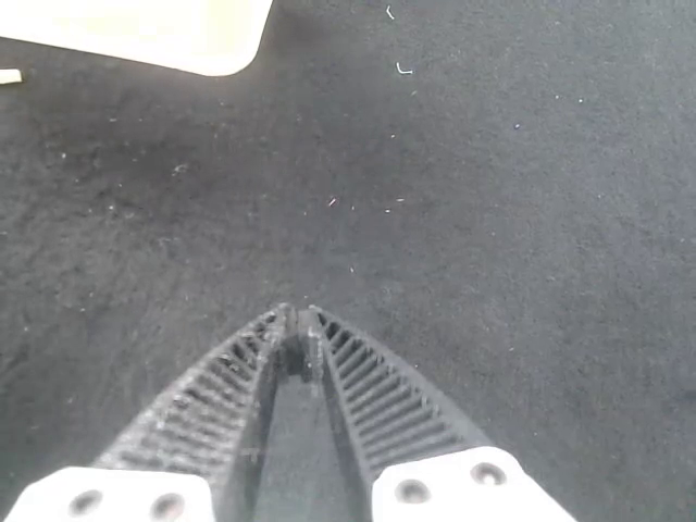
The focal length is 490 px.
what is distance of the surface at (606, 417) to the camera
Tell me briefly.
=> Roughly 0.164 m from the viewpoint.
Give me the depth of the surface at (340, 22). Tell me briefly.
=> I'd estimate 0.224 m.
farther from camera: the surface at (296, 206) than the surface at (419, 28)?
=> no
